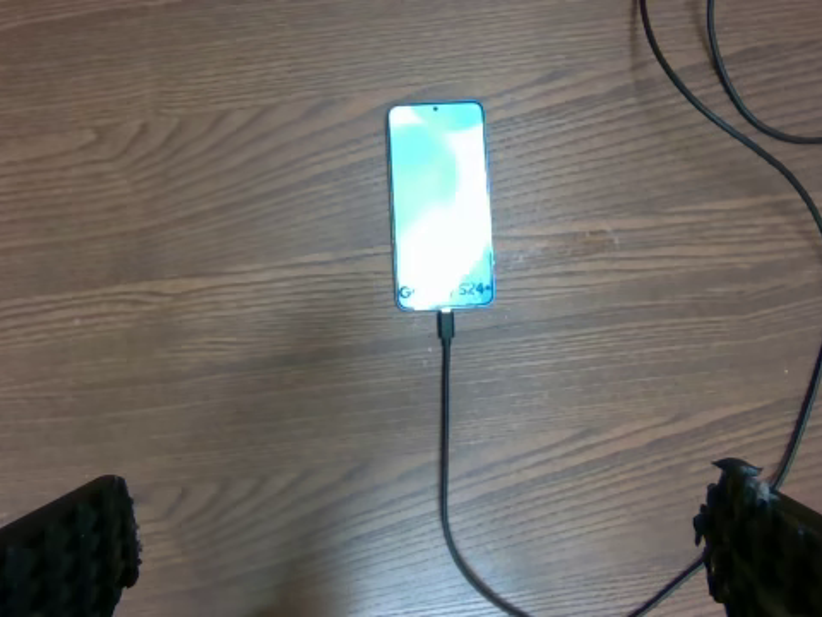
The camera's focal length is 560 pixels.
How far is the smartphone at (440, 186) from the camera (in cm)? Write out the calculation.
Physical span ~ 15.6 cm
Opposite edges: (436, 104), (446, 309)
Span in pixels = sqrt((446 - 436)**2 + (309 - 104)**2) = 205 px
Distance from the camera = focal length * physical span / span in pixels = 560 * 15.6 / 205 = 42.6 cm
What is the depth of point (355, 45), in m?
0.430
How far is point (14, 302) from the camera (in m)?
0.423
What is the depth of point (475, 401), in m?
0.436
